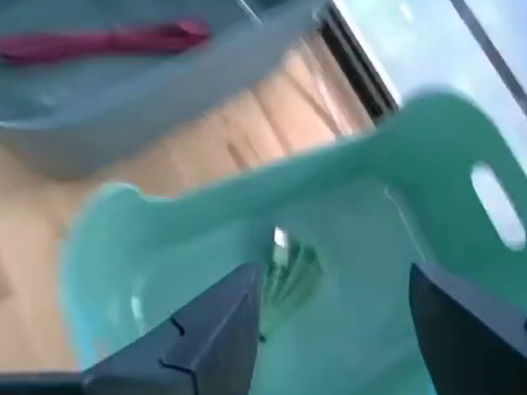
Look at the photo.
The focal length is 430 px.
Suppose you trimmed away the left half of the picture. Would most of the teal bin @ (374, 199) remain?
yes
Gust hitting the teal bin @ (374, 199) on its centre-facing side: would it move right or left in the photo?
right
